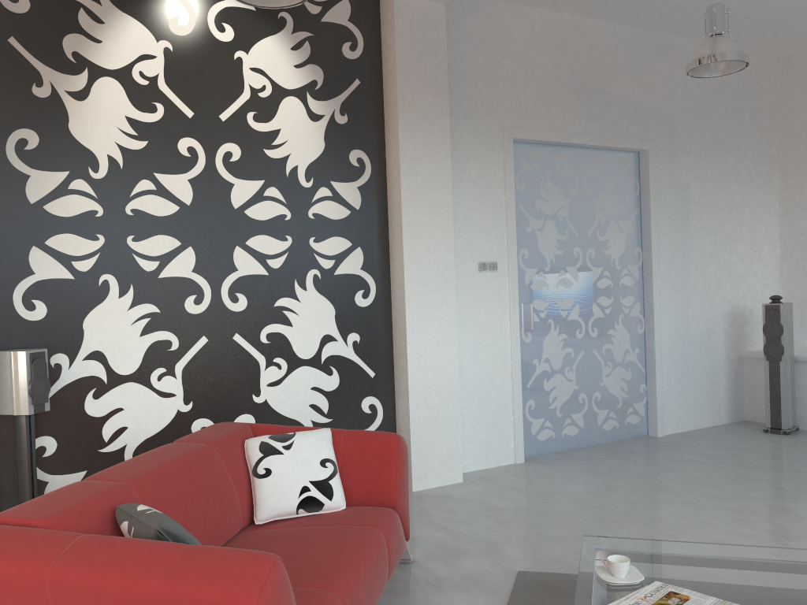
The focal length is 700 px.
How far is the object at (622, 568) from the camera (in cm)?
248.2
